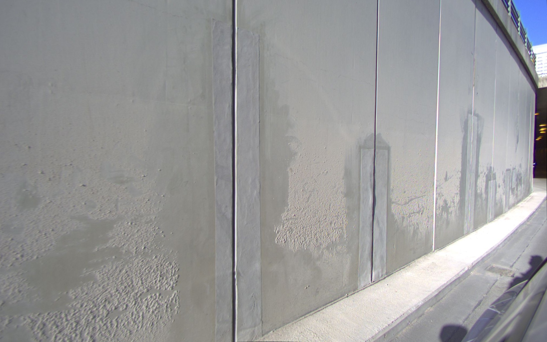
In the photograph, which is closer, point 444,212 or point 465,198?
point 444,212

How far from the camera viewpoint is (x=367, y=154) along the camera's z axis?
3.25 meters

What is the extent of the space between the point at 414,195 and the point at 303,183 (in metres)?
2.42

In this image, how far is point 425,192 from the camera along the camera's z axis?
14.5ft

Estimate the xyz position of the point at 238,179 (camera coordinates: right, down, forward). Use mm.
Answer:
(-233, 86, 2083)

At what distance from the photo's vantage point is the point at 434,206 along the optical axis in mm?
4687

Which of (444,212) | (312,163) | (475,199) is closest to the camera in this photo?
(312,163)

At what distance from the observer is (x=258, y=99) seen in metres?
2.18

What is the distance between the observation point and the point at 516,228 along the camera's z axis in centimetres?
648

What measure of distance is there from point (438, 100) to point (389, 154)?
1.82 metres

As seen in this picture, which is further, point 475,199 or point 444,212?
point 475,199

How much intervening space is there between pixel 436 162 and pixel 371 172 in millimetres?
2055

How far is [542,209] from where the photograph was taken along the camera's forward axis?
31.5 feet

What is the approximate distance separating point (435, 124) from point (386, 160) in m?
1.71

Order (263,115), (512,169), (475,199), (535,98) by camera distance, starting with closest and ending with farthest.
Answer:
(263,115) < (475,199) < (512,169) < (535,98)

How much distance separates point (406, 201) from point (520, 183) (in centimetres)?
961

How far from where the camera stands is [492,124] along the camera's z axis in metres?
7.00

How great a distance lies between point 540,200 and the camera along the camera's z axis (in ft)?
36.0

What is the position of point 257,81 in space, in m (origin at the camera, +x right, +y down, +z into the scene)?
(-0.10, -0.62, 2.13)

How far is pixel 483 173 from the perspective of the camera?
6.58 m

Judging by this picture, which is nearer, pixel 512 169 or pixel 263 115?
pixel 263 115

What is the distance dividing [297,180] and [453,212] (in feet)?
13.8

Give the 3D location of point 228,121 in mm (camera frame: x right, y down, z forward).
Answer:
(-287, -309, 1979)
